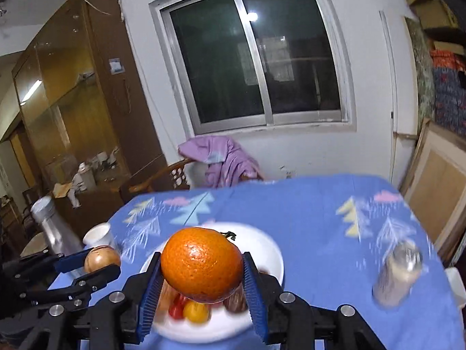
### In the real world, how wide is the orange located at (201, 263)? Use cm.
It's about 4.3 cm across.

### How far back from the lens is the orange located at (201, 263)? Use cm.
Maybe 9.8 cm.

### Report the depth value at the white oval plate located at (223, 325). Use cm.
Approximately 26.9 cm.

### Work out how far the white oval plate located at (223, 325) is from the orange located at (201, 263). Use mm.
Looks like 228 mm.

